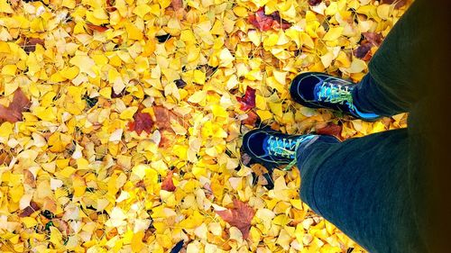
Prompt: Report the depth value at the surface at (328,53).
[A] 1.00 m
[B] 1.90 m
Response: B

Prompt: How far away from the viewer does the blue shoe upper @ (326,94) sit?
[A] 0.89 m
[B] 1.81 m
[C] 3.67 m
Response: B

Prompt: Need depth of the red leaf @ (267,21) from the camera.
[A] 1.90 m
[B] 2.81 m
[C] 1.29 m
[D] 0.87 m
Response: A

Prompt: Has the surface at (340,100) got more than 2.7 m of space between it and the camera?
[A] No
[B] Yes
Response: A

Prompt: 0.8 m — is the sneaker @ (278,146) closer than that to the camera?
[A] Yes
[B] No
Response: B

